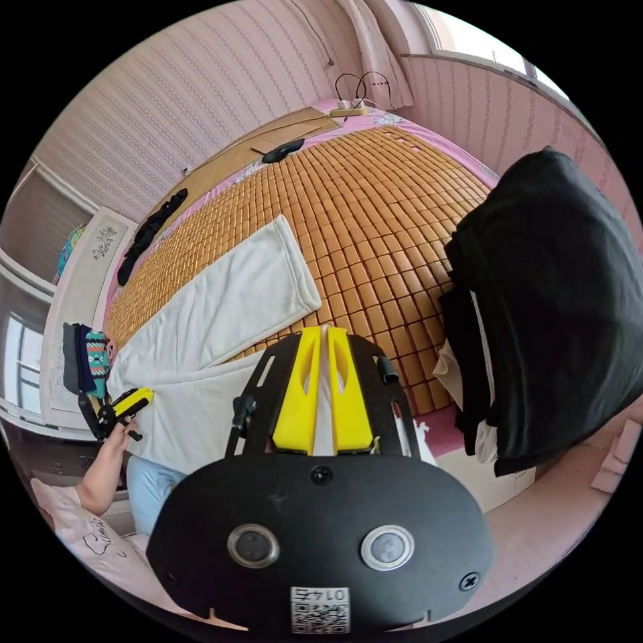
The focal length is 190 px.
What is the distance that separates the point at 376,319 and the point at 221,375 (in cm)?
26.8

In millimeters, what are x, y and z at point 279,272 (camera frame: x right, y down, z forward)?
(-74, -92, 303)

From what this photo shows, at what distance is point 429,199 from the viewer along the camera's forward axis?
0.896 ft

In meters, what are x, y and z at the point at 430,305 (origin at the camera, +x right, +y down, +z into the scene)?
(0.144, -0.030, 0.227)

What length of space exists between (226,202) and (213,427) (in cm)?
65.1

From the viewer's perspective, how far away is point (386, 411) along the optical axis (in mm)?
67

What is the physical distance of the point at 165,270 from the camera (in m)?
0.515

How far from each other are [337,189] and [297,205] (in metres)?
0.096

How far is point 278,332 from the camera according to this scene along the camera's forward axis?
0.287m

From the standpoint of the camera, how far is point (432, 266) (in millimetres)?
240

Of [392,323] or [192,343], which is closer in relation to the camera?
[392,323]

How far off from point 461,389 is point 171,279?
2.462ft

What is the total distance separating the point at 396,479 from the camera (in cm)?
4.1

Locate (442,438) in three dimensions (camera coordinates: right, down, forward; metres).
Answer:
(0.149, 0.138, 0.183)

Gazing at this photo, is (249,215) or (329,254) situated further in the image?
(249,215)

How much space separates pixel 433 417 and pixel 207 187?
1140 millimetres

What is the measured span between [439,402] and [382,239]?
254 millimetres

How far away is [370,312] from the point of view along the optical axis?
248 mm

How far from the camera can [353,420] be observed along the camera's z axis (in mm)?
65

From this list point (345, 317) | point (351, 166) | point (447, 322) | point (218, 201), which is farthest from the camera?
point (218, 201)

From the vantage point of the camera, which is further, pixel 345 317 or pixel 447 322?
pixel 345 317

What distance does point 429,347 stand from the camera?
21.4 cm

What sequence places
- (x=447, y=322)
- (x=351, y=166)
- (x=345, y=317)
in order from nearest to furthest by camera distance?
(x=447, y=322)
(x=345, y=317)
(x=351, y=166)
